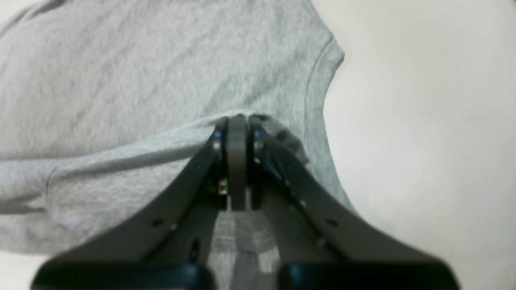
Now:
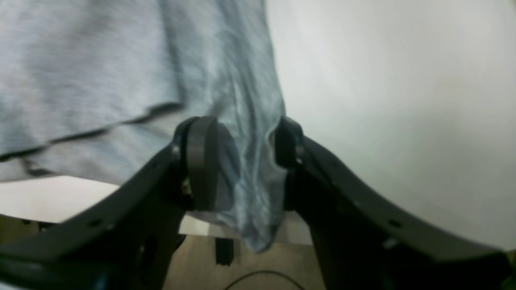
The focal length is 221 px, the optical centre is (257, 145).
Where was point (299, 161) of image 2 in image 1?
on the gripper
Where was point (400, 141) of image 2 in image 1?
out of view
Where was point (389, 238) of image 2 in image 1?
on the gripper
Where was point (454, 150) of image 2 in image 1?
out of view
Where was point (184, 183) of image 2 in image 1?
on the gripper
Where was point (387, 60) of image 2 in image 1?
out of view
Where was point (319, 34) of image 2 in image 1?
out of view
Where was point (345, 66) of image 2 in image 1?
out of view
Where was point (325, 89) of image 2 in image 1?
out of view
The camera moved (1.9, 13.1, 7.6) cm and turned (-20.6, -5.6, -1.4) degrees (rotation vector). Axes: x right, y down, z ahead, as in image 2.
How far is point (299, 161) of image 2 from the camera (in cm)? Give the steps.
In image 1: it moves with the camera, so can't triangulate
Estimated depth ≈ 8.3 cm
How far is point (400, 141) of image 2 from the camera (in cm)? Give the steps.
In image 1: out of view, so can't triangulate
Estimated depth ≈ 11.9 cm
